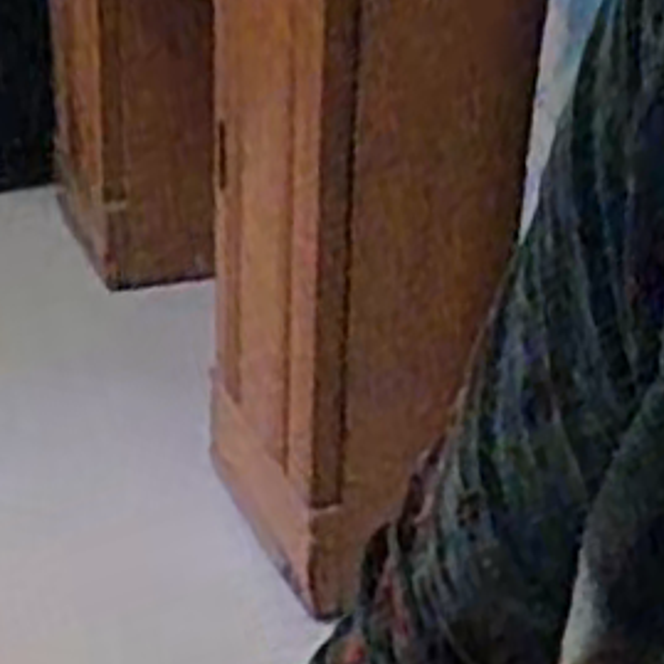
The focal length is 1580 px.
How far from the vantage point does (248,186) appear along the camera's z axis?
1.390 m

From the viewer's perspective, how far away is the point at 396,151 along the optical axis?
1231 mm

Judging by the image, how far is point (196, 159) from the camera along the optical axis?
75.54 inches

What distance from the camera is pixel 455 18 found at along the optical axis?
120.1 cm

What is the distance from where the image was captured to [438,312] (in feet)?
4.350

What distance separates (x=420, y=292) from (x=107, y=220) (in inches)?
28.47

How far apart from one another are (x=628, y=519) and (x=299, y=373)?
1081 mm

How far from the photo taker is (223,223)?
4.637ft

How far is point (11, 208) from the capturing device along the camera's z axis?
2.048 meters

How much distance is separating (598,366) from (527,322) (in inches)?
1.07

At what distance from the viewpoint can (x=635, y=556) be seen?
25.8cm

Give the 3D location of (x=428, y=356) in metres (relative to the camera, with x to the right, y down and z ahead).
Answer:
(0.082, 0.021, 1.350)

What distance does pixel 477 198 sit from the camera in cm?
129.3

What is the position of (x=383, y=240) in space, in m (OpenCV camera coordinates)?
(0.041, -0.073, 1.268)

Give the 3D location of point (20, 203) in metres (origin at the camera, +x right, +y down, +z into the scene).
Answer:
(-0.409, -0.169, 2.070)
